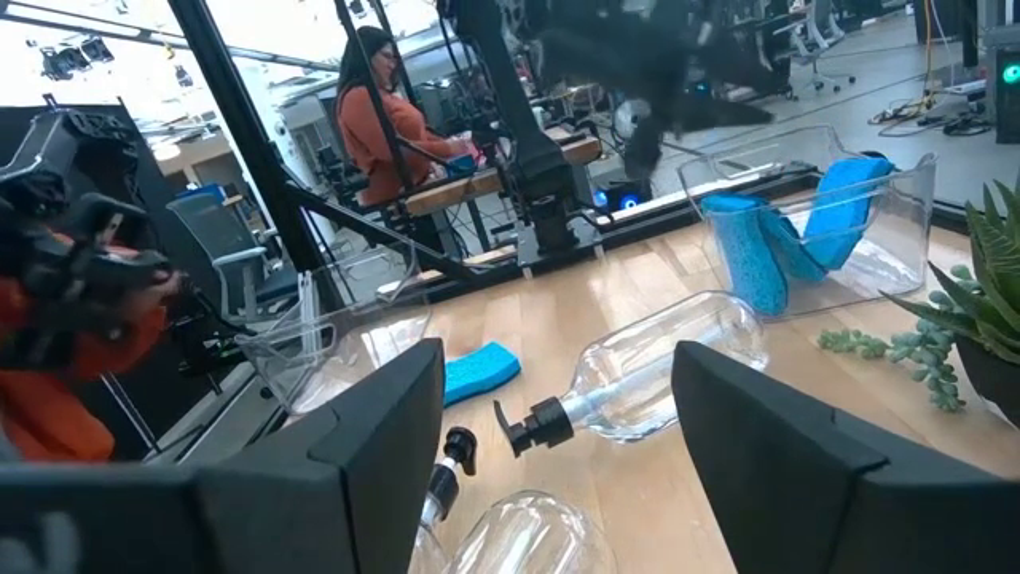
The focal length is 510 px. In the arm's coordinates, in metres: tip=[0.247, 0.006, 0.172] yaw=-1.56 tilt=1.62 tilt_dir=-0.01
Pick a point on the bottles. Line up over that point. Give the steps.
Bottles: at (639, 383)
Spot straight below the gripper: below the picture
Gap right in the picture ≈ 0.040 m
Gap up in the picture ≈ 0.222 m
Picture right, in the arm's axes = (cos(yaw), sin(yaw)) = (cos(-1.56), sin(-1.56)) = (0.011, -1.000)
Picture up, in the arm's axes = (-sin(yaw), cos(yaw)) = (1.000, 0.011)
Move = gap right × picture right + gap up × picture up = 0.040 × (0.011, -1.000) + 0.222 × (1.000, 0.011) = (0.222, -0.038) m
New position = tip + move = (0.247, 0.006) + (0.222, -0.038) = (0.469, -0.032) m
Distance to move = √(0.222² + (-0.038)²) = 0.225 m
Lined up already (within 0.02 m)? 0.225 ≥ 0.02, so no
